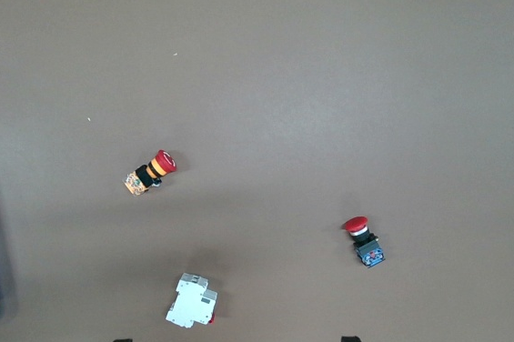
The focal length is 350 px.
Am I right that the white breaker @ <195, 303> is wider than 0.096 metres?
No
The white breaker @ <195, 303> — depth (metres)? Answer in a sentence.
From the viewpoint of this photo, the white breaker @ <195, 303> is 0.563 metres away.
